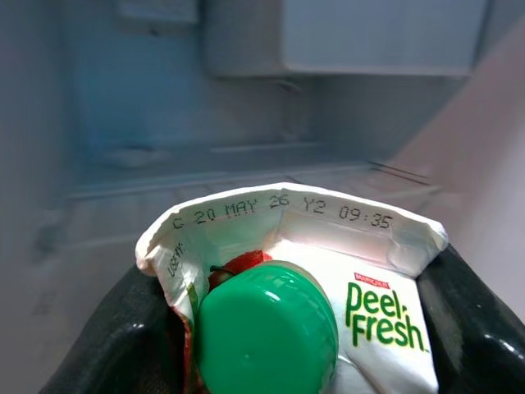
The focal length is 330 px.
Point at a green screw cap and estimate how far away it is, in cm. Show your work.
Position in the image: (287, 303)
Endpoints: (197, 328), (336, 328)
Size in the image = 336 - 197 = 139 px
Physical size ≈ 2.8 cm
Depth = focal length * physical size / size in the image = 330 * 2.8 / 139 = 6.6 cm
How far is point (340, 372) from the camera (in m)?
0.07
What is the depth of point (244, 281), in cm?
6.5
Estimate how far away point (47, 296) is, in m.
0.19
